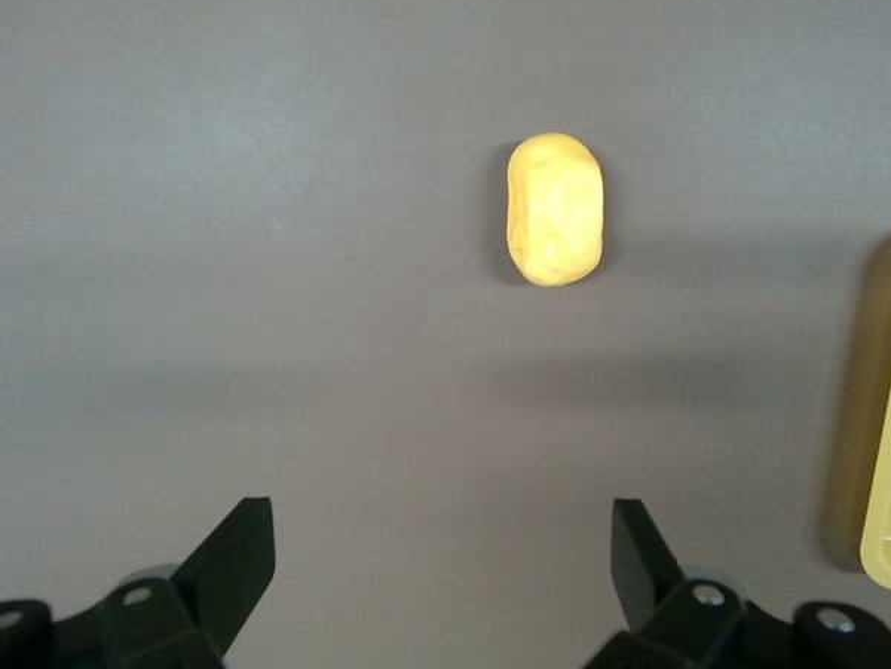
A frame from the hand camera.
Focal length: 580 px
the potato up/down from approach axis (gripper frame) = up by 0.111 metres
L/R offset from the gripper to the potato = right by 0.053 metres
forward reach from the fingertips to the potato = 0.177 metres
